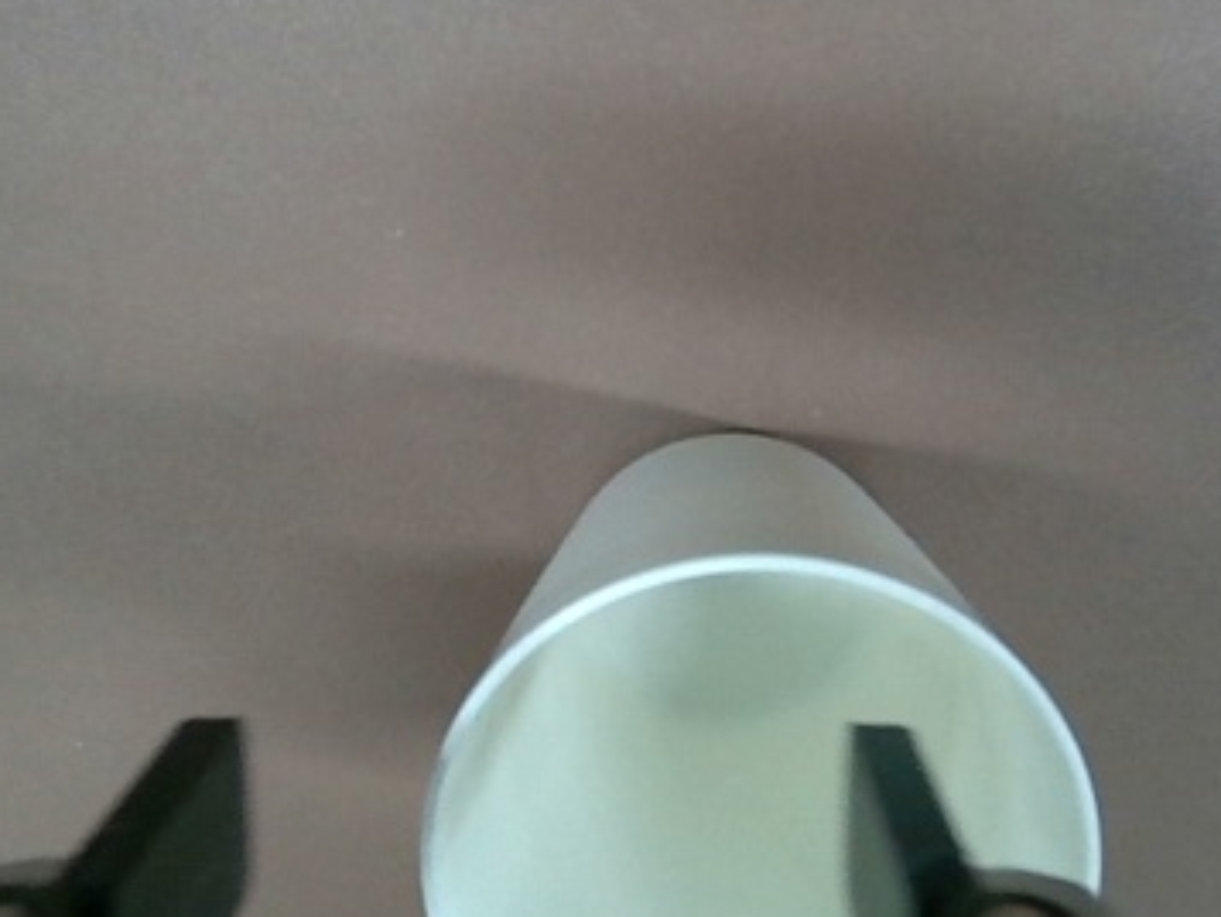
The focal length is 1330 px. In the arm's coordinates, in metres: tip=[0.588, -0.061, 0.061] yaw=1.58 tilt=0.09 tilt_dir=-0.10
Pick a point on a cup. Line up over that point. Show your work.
Cup: at (634, 809)
Going straight down, the gripper lands at: (569, 619)
Error right in the image ≈ 0.011 m
Error up in the image ≈ -0.020 m
Image right, in the arm's axes = (cos(yaw), sin(yaw)) = (cos(1.58), sin(1.58)) = (-0.009, 1.000)
Image up, in the arm's axes = (-sin(yaw), cos(yaw)) = (-1.000, -0.009)
Move = error right × image right + error up × image up = 0.011 × (-0.009, 1.000) + (-0.020) × (-1.000, -0.009) = (0.020, 0.011) m
Goal = tip + move = (0.588, -0.061) + (0.020, 0.011) = (0.608, -0.050) m
Length of the move = √(0.020² + 0.011²) = 0.023 m
Lined up before moving (within 0.02 m)? 0.023 ≥ 0.02, so no
